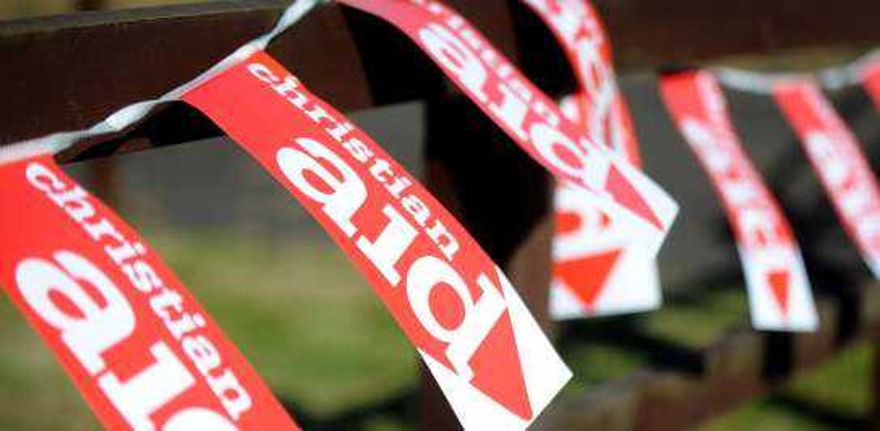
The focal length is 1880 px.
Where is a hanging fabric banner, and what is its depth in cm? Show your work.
Location: (744, 204)
Edges: (686, 72), (799, 328)
Apparent size = √((799 - 686)² + (328 - 72)²) = 280 px
Actual size ≈ 28.0 cm
Distance from the camera = focal length × actual size / apparent size = 1880 × 28.0 / 280 = 188.0 cm
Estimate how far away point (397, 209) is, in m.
1.365
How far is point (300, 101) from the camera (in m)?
1.394
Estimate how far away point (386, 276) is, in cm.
132.9
